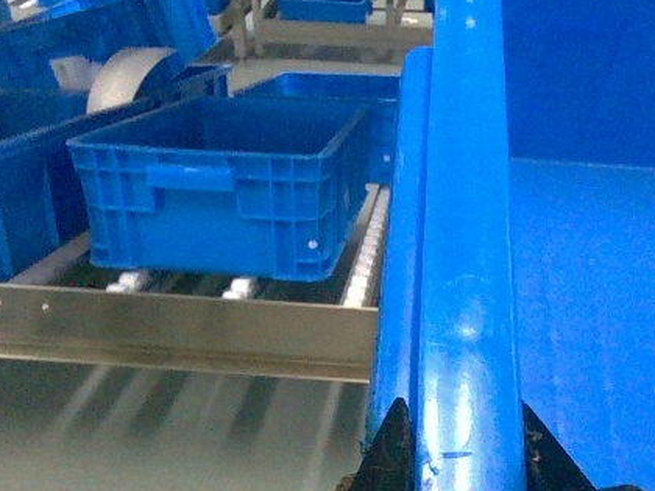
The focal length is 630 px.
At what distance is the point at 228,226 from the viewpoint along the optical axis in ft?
2.680

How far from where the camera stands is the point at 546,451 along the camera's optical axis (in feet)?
0.252

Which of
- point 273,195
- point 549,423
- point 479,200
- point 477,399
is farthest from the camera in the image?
point 273,195

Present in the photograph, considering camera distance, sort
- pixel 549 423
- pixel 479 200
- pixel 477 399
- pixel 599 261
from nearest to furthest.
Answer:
pixel 477 399 < pixel 479 200 < pixel 549 423 < pixel 599 261

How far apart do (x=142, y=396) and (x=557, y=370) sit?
101.4 cm

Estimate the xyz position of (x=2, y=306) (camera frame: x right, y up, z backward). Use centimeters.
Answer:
(-38.4, -7.4, -80.0)

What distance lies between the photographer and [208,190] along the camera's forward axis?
798 mm

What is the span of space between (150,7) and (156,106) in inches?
8.44

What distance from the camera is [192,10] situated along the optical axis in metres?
1.346

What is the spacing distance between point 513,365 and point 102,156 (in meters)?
0.785

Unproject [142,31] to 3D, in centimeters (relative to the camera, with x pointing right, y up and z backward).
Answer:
(-33.4, 39.1, -123.1)

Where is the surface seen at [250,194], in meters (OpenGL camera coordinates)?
(-0.091, 0.062, -0.788)

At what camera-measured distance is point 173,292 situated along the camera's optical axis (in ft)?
2.868

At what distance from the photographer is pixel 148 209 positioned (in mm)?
827

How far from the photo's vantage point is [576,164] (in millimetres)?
310

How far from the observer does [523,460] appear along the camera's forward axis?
0.080 m

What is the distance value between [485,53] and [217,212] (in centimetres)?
69.8

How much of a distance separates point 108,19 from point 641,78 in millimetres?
1124

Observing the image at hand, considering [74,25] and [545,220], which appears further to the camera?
[74,25]

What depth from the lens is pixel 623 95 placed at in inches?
10.96

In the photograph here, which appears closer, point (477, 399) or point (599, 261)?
point (477, 399)

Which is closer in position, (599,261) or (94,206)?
(599,261)

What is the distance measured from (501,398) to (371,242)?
875 millimetres
